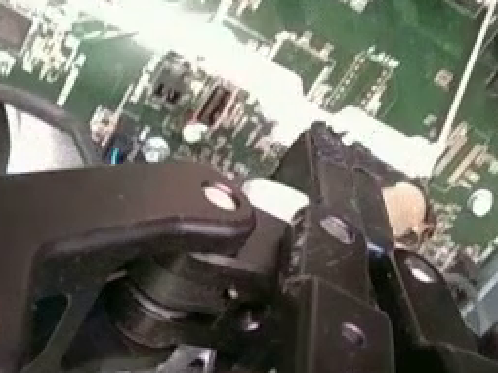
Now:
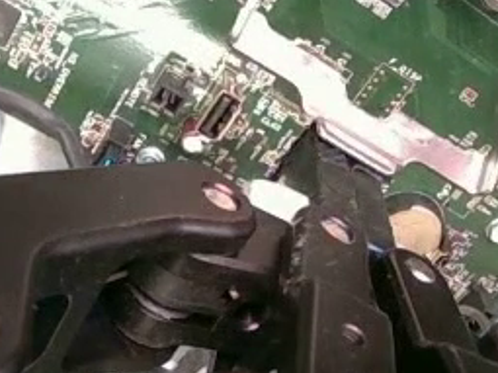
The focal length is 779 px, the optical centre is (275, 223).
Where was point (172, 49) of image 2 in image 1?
[170, 48]
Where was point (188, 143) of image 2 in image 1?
[188, 132]
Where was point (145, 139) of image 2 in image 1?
[149, 131]
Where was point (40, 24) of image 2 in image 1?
[50, 30]
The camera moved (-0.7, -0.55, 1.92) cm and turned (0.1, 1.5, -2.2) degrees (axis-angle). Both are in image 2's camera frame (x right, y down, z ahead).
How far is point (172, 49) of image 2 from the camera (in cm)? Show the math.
Same point in image 1: (170, 48)
Lens distortion: small
Without the rotation = (170, 48) rotated by (-0.1, -1.5, 2.2) degrees = (156, 44)
Disparity in x = 156 − 172 = -16 px
Pixels from centre = 156 − 275 = -119 px
Depth = (focal length × move right − pixels from centre × move ahead) / disparity = (779 × (-0.7) − (-119) × 1.92) / (-16) = (-545.3 − (-228.48)) / (-16) = -316.82 / (-16) = 19.8 cm
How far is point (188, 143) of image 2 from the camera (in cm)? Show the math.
Same point in image 1: (188, 132)
Lens distortion: small
Without the rotation = (188, 132) rotated by (-0.1, -1.5, 2.2) degrees = (171, 129)
Disparity in x = 171 − 188 = -17 px
Pixels from centre = 171 − 275 = -104 px
Depth = (focal length × move right − pixels from centre × move ahead) / disparity = (779 × (-0.7) − (-104) × 1.92) / (-17) = (-545.3 − (-199.68)) / (-17) = -345.62 / (-17) = 20.3 cm
